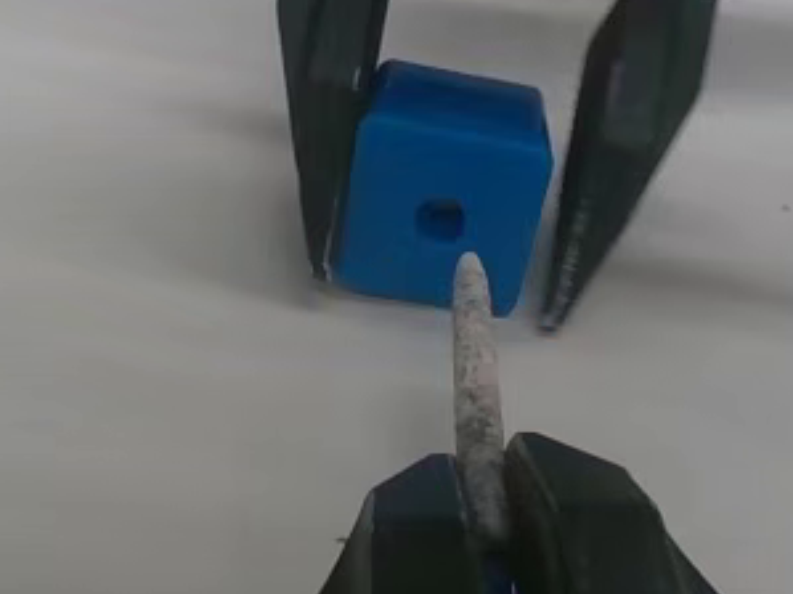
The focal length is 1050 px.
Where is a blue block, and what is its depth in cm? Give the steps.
Position in the image: (454, 147)
Opposite edges: (350, 171), (543, 209)
Size in pixels = sqrt((543 - 350)^2 + (209 - 171)^2) = 197 px
Actual size ≈ 2.9 cm
Distance = focal length * actual size / size in pixels = 1050 * 2.9 / 197 = 15.5 cm
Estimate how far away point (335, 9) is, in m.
0.157
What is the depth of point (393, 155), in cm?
15.3
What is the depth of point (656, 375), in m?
0.157
